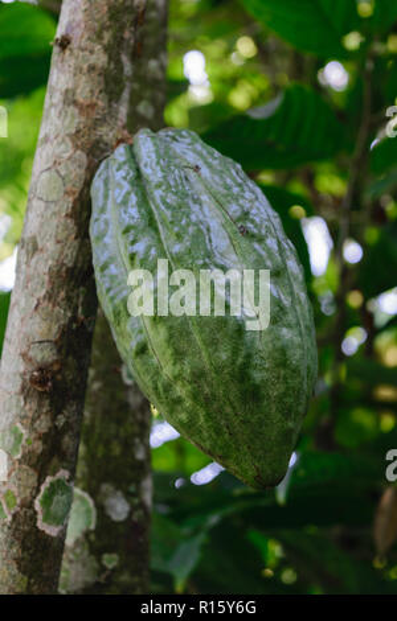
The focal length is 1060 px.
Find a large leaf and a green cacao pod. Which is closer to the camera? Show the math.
Large leaf: at (281, 132), depth: about 87.5 cm
Green cacao pod: at (191, 346), depth: about 46.7 cm
Compare the depths: 46.7 < 87.5
Answer: green cacao pod
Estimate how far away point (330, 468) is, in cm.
79.3
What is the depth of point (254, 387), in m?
0.46
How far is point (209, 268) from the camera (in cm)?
47.7
